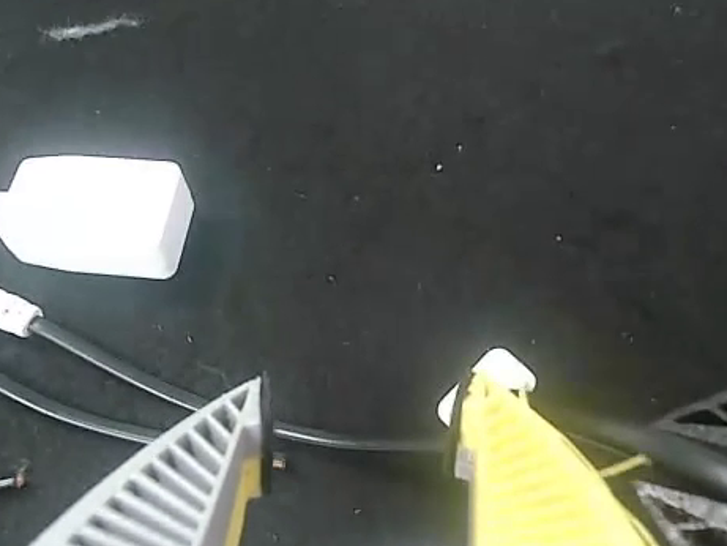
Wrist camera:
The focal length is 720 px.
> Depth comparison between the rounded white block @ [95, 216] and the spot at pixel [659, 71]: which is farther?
The spot at pixel [659, 71].
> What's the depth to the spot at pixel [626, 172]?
Approximately 23.8 centimetres.
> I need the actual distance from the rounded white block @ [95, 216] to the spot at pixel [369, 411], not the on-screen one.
approx 9.1 centimetres
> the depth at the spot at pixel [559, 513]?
Around 8.8 centimetres.
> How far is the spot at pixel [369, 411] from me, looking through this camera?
Roughly 19.1 centimetres.
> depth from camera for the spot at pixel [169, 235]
Close to 19.5 centimetres.
